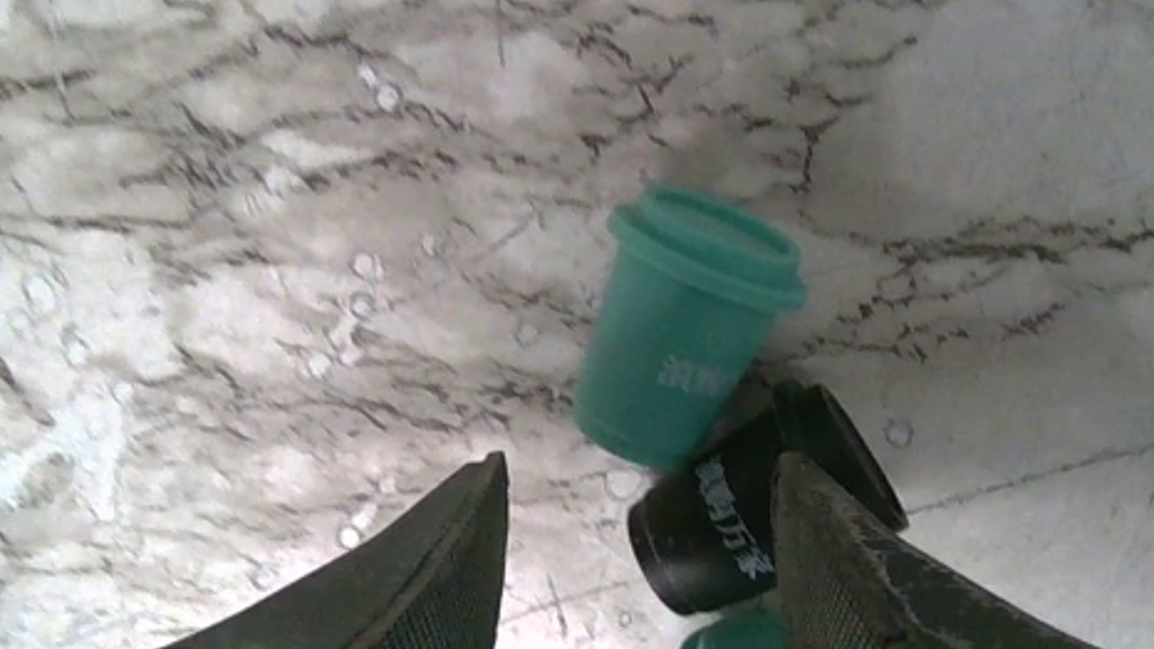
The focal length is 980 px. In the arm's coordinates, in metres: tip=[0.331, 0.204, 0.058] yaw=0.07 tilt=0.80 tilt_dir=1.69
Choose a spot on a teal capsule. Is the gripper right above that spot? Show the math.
Teal capsule: pixel (687, 360)
Where the gripper would land: (628, 461)
Error right in the image ≈ 0.010 m
Error up in the image ≈ 0.018 m
Image right, in the arm's axes = (cos(yaw), sin(yaw)) = (cos(0.07), sin(0.07)) = (0.998, 0.070)
Image up, in the arm's axes = (-sin(yaw), cos(yaw)) = (-0.070, 0.998)
Move = error right × image right + error up × image up = 0.010 × (0.998, 0.070) + 0.018 × (-0.070, 0.998) = (0.009, 0.019) m
Target = tip + move = (0.331, 0.204) + (0.009, 0.019) = (0.340, 0.223) m
Distance to move = √(0.009² + 0.019²) = 0.021 m
Lined up (within 0.02 m)? 0.021 ≥ 0.02, so no
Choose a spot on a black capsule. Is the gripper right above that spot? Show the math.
Black capsule: pixel (724, 526)
Where the gripper would land: (628, 461)
Error right in the image ≈ 0.016 m
Error up in the image ≈ -0.011 m
Image right, in the arm's axes = (cos(yaw), sin(yaw)) = (cos(0.07), sin(0.07)) = (0.998, 0.070)
Image up, in the arm's axes = (-sin(yaw), cos(yaw)) = (-0.070, 0.998)
Move = error right × image right + error up × image up = 0.016 × (0.998, 0.070) + (-0.011) × (-0.070, 0.998) = (0.017, -0.010) m
Target = tip + move = (0.331, 0.204) + (0.017, -0.010) = (0.348, 0.194) m
Distance to move = √(0.017² + (-0.010)²) = 0.01972 m
Lined up (within 0.02 m)? 0.01972 < 0.02, so yes
